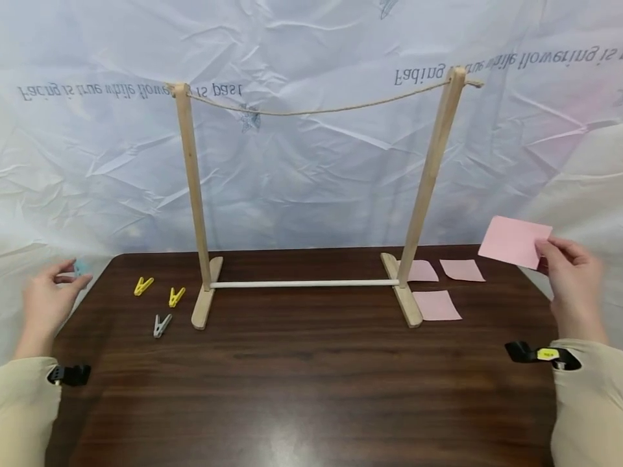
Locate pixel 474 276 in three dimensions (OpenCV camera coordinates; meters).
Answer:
(0.358, 0.105, 0.713)

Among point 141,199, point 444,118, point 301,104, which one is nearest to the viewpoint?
point 444,118

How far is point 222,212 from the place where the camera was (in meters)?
0.65

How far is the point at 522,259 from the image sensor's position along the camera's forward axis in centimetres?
49.4

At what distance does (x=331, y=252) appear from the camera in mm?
823

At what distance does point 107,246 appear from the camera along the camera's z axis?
0.72 m

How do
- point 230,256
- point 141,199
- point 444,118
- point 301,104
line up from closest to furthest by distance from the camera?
point 444,118 → point 301,104 → point 141,199 → point 230,256

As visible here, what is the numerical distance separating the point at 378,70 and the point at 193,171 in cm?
34.0

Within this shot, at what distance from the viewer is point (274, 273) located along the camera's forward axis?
2.329 ft

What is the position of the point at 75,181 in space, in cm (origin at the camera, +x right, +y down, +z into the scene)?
(-47.6, -11.7, 55.7)

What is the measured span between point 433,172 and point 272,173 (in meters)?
0.28

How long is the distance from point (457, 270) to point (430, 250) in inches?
3.76

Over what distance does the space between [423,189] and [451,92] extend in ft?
0.52

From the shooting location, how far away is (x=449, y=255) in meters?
0.78

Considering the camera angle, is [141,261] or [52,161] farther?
[141,261]

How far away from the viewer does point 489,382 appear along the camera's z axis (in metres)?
0.52

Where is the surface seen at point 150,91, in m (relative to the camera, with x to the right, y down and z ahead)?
(-0.257, -0.253, 0.455)

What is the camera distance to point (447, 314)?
0.62m

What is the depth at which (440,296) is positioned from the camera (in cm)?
65.5

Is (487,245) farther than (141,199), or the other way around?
(141,199)

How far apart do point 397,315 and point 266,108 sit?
1.645ft

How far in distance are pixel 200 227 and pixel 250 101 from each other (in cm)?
25.8

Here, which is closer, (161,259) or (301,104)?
(301,104)
